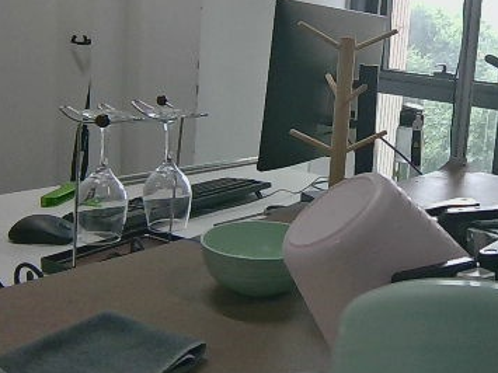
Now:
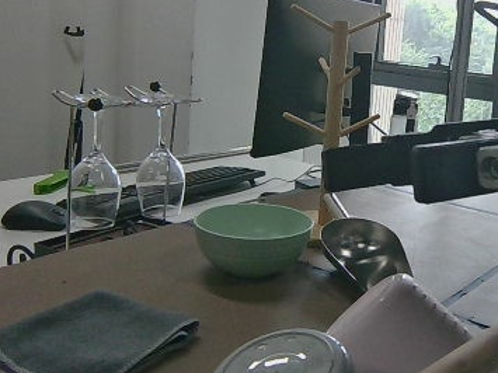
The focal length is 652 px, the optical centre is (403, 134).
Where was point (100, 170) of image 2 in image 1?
[107, 185]
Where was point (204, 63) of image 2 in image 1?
[210, 73]
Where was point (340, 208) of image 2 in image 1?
hidden
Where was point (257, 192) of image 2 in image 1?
[263, 205]
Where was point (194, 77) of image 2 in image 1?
[200, 87]
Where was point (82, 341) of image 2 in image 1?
[89, 365]
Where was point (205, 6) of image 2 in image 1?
[211, 15]
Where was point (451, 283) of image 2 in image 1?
hidden
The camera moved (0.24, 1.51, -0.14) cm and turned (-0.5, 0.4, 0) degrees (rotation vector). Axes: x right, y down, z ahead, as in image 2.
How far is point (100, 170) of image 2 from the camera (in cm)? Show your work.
In image 1: (107, 185)
Lens distortion: small
Without the rotation = (107, 185) rotated by (0.5, -0.4, 0) degrees = (102, 179)
Parallax in y = 179 - 170 = 9 px, too small to triangulate
Depth ~ 100.1 cm
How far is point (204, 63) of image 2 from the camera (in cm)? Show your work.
In image 1: (210, 73)
Lens distortion: small
Without the rotation = (210, 73) rotated by (0.5, -0.4, 0) degrees = (205, 67)
Parallax in y = 67 - 63 = 4 px, too small to triangulate
Depth ~ 252.4 cm
